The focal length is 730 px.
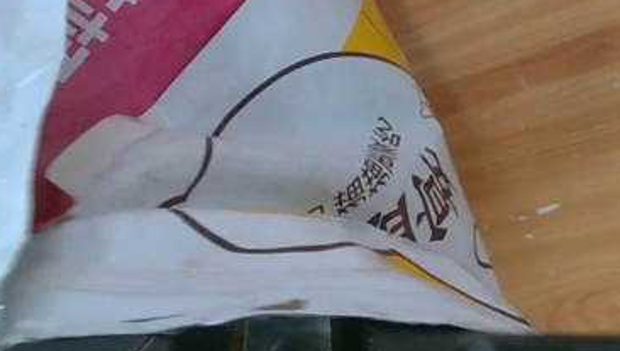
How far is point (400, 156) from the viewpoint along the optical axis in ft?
0.634

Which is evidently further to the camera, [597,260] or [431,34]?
[431,34]

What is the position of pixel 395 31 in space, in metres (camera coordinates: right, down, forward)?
(0.038, -0.064, 0.320)

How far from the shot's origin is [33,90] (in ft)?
0.357

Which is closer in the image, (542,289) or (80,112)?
(80,112)

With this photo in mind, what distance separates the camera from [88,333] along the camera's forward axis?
3.45 inches

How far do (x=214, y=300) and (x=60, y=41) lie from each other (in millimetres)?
51

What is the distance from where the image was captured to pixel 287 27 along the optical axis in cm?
17.9

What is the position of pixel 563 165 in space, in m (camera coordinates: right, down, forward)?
(0.097, -0.004, 0.279)

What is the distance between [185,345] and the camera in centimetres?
9.5

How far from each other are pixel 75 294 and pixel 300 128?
0.289 ft

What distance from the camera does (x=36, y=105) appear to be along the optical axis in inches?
4.21

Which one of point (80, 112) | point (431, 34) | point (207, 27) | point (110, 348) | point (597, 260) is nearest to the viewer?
point (110, 348)

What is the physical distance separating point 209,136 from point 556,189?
174mm

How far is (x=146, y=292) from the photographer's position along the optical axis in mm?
101

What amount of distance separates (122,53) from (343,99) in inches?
2.41

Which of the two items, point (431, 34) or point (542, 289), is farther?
point (431, 34)

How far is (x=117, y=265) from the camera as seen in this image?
0.099 meters

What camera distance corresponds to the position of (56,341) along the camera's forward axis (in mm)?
85

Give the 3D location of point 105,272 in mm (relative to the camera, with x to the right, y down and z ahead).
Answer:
(-27, 13, 97)

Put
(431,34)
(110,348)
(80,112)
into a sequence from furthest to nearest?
(431,34)
(80,112)
(110,348)

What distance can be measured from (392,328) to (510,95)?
22.0cm
